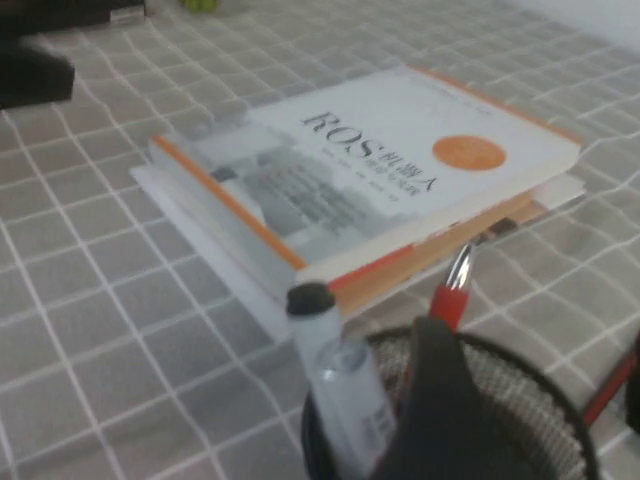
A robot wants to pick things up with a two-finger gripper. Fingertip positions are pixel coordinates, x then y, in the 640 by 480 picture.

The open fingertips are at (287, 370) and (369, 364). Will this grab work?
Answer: No

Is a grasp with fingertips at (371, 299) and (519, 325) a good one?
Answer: Yes

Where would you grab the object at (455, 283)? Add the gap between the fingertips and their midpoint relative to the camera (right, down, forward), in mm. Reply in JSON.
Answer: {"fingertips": [[399, 313], [486, 332]], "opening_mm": 33, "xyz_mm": [50, 29, 234]}

